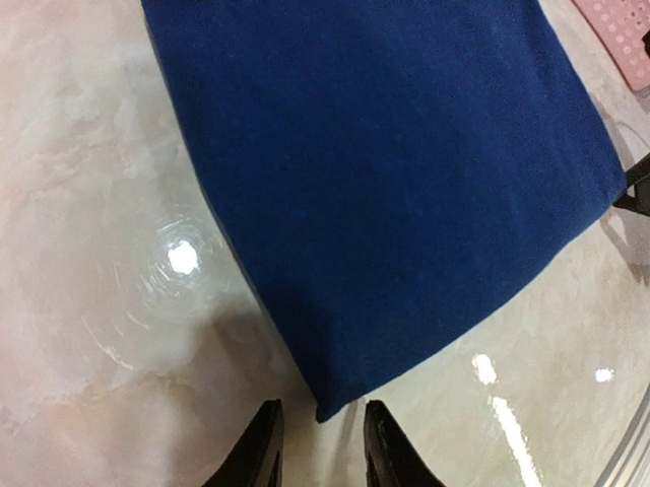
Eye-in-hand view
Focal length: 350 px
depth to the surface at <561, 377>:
0.135 meters
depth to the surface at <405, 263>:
0.116 meters
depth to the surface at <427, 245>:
0.120 meters
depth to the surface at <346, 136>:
0.120 meters
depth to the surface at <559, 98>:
0.184 meters
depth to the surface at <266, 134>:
0.112 meters
